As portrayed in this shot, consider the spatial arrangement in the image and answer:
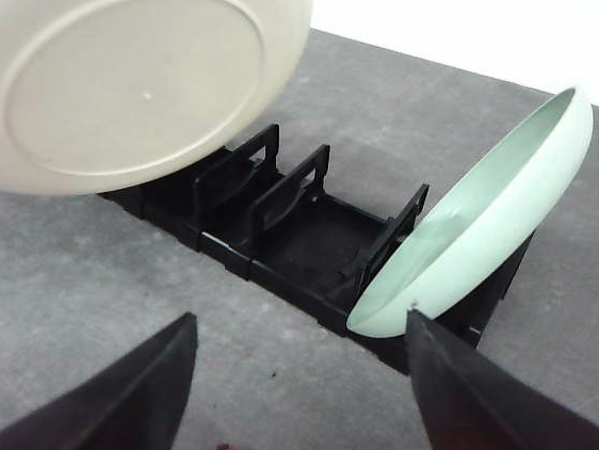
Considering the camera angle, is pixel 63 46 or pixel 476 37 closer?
pixel 63 46

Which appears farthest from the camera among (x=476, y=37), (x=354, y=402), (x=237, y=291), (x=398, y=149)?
(x=476, y=37)

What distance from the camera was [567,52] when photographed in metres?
0.599

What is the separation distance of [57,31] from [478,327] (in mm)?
253

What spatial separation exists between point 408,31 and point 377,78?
0.353ft

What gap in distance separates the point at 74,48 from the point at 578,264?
40.8 centimetres

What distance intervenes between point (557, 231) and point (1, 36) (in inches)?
17.38

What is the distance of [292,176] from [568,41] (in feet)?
1.460

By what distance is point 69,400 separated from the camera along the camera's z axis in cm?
8.3

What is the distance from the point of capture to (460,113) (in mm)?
592

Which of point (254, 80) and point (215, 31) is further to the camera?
point (254, 80)

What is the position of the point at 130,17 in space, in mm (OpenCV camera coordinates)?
(-71, -87, 201)

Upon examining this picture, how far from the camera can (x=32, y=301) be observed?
375 mm

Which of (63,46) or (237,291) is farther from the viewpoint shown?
(237,291)

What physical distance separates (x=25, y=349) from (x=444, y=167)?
415 millimetres

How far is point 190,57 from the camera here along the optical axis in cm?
23.5

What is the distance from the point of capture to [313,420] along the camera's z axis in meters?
0.314

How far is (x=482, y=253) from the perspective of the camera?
0.219 meters

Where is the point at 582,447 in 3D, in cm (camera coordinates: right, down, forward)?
(4.0, 3.2, 6.9)

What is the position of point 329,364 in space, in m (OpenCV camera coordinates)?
(0.021, 0.098, 0.342)

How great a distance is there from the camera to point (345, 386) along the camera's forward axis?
0.331m

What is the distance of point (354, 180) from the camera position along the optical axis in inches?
19.51

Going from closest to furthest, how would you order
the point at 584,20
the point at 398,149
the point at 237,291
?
the point at 237,291
the point at 398,149
the point at 584,20
